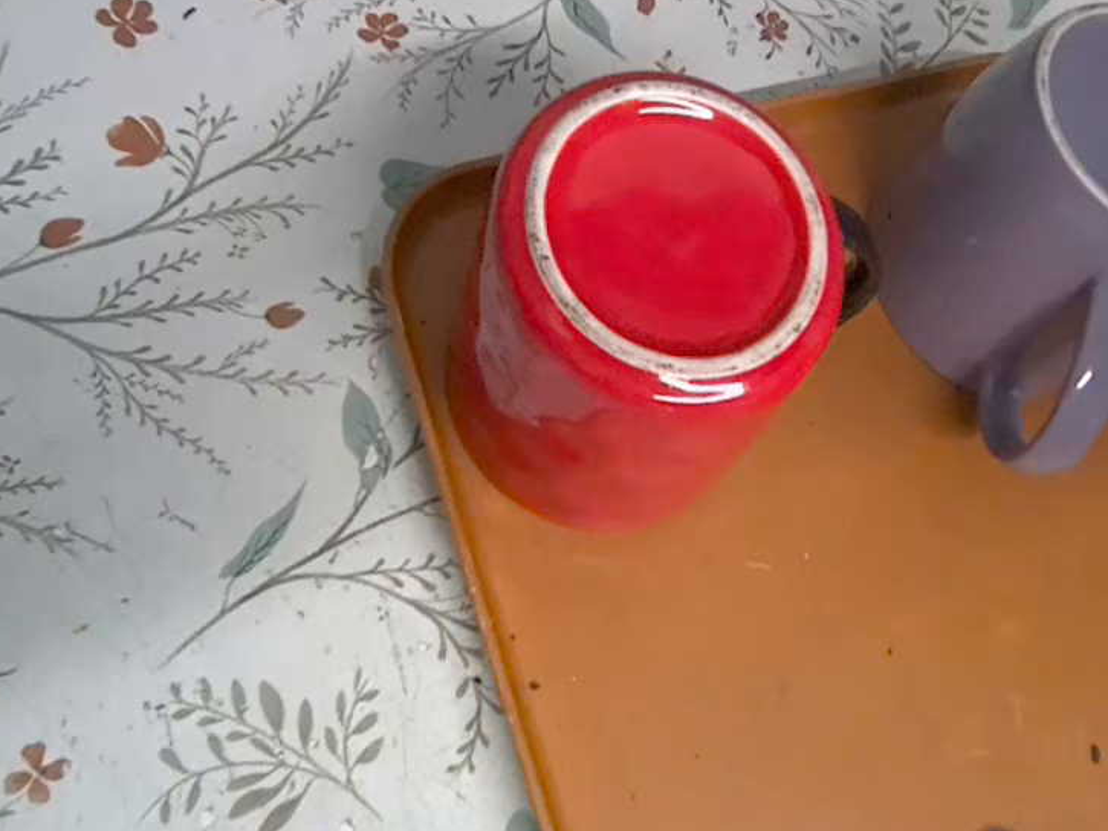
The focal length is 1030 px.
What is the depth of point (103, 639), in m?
0.24
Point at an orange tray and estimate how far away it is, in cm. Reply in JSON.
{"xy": [916, 642], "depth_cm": 29.5}
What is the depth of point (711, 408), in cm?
21.5
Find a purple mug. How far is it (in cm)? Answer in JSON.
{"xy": [1079, 197], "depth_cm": 26.4}
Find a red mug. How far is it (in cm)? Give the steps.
Location: (671, 266)
Edge pixels: (483, 471), (771, 126)
Size in pixels = sqrt((771 - 483)**2 + (471 - 126)**2) = 449 px
Real size ~ 10.8 cm
Depth = focal length * real size / size in pixels = 1030 * 10.8 / 449 = 24.8 cm
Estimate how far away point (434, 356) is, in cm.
28.9
